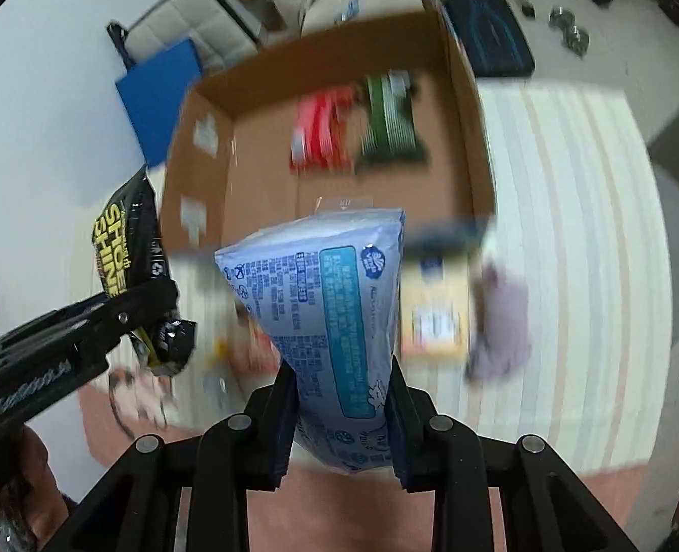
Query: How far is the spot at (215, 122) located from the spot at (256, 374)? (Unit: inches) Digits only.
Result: 14.9
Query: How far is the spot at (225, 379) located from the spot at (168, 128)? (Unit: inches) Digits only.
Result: 32.1
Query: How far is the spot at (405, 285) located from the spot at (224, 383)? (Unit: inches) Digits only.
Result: 11.6
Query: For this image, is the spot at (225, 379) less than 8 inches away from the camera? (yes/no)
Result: No.
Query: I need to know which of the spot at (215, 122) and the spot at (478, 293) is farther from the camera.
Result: spot at (215, 122)
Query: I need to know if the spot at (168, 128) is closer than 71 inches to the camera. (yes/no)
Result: Yes.
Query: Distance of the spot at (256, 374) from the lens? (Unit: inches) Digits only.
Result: 15.7
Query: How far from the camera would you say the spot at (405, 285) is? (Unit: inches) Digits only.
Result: 13.4
